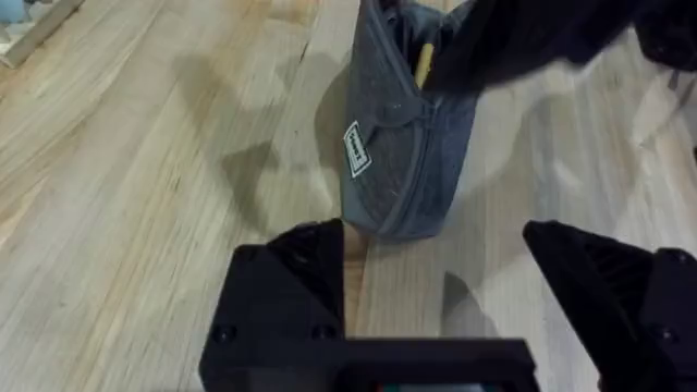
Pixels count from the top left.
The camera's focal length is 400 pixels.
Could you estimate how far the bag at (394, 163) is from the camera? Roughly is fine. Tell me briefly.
Along the camera's viewing axis, the bag at (394, 163) is 25 centimeters out.
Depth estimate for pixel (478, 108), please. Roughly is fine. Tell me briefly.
Seen from the camera, pixel (478, 108) lies at a depth of 38 centimeters.
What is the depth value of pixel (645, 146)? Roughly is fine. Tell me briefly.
The z-distance from the camera to pixel (645, 146) is 40 centimeters.
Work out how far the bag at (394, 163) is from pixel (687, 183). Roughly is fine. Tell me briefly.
The vector from the bag at (394, 163) to pixel (687, 183) has a length of 33 centimeters.
